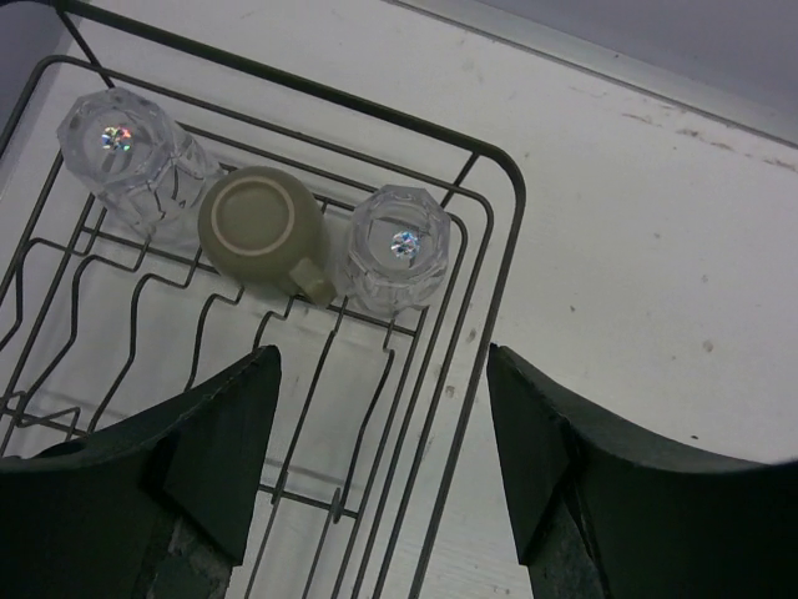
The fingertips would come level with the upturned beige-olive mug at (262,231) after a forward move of 10.0cm.
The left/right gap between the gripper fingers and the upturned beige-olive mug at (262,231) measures 6.0cm to the left.
